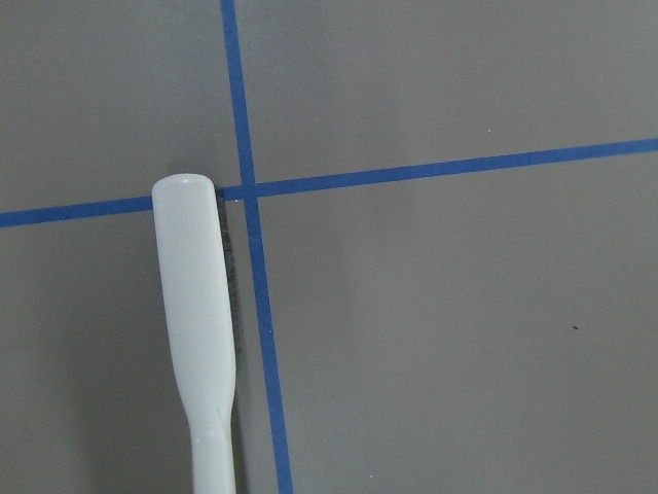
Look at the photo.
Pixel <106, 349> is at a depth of 13.1 inches.
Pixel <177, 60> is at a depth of 13.6 inches.
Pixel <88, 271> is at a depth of 13.1 inches.
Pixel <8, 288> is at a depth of 12.9 inches.
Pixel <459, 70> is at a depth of 14.3 inches.
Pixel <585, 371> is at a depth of 14.2 inches.
